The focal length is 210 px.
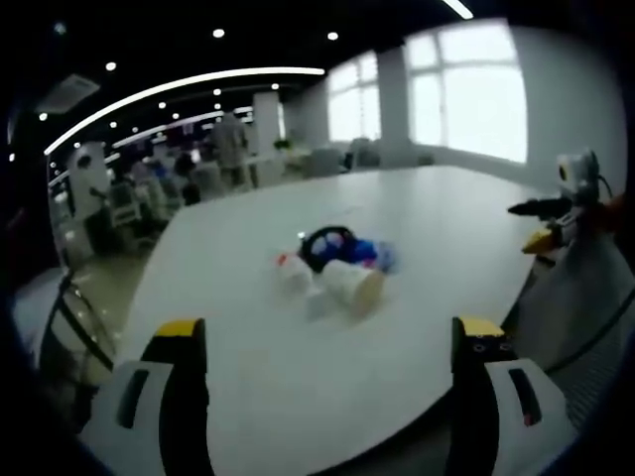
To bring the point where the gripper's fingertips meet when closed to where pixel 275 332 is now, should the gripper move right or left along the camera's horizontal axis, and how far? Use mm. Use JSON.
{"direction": "left", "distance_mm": 71}

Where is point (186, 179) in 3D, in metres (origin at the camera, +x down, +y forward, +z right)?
(-0.639, 2.077, -1.677)

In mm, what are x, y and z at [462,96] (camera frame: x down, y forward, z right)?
(-1685, 1782, 1691)

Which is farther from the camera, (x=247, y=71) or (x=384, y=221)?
(x=247, y=71)

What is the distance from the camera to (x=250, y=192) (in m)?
1.07

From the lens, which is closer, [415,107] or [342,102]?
[415,107]

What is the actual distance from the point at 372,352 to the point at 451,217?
0.57 meters

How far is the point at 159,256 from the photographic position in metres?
0.49

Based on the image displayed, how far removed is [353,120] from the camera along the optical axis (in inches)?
149.49

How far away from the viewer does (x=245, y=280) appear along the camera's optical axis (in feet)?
1.31

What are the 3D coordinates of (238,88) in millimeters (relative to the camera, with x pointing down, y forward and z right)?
(-3585, 4013, -2163)

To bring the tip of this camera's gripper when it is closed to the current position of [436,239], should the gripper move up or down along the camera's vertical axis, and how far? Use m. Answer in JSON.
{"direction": "up", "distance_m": 0.034}

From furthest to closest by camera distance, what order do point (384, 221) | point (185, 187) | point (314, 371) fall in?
1. point (185, 187)
2. point (384, 221)
3. point (314, 371)

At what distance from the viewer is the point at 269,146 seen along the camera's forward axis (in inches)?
210.49

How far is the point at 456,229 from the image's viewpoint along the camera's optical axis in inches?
21.48

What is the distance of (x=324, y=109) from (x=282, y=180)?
2512 mm

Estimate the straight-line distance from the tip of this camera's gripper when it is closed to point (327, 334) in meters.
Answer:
0.18

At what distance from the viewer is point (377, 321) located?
0.948 ft

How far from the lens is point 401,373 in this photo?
205mm

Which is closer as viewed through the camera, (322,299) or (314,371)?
(314,371)

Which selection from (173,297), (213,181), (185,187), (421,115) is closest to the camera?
(173,297)

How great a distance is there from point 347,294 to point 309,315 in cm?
7.4

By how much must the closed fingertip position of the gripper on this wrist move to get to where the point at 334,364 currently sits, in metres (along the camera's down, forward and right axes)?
(0.114, 0.104, 0.014)

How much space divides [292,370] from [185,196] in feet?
8.37

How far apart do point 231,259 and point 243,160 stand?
251.2cm

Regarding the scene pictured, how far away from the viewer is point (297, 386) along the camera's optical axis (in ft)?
0.66

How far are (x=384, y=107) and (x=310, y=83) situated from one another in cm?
298.5
